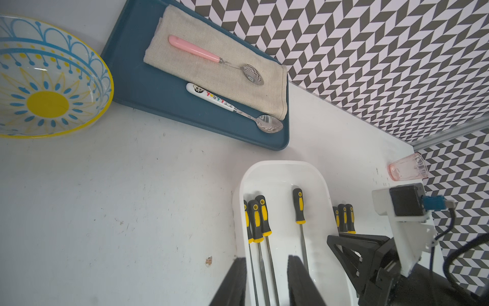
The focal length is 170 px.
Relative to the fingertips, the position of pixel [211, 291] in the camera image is lower.
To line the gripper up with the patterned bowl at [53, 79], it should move 259 mm to the left and 77 mm up.
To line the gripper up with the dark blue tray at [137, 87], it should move 185 mm to the left and 64 mm up.
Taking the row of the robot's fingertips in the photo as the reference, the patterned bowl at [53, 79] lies above it.
